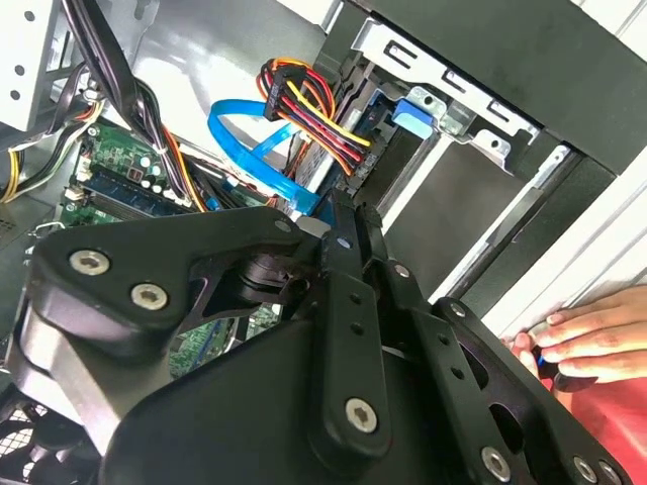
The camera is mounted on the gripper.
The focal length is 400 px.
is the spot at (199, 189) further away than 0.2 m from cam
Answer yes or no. Yes
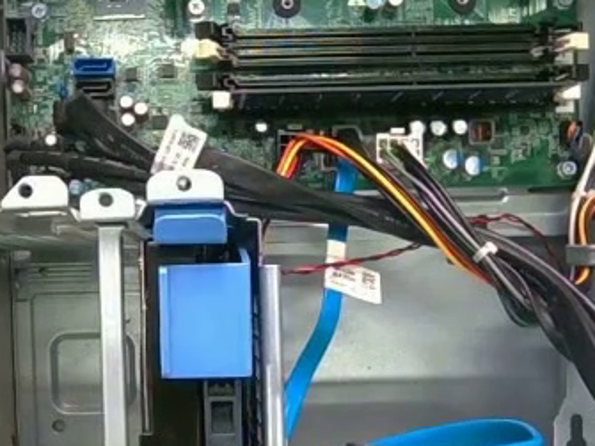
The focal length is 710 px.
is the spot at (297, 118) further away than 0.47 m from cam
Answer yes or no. No
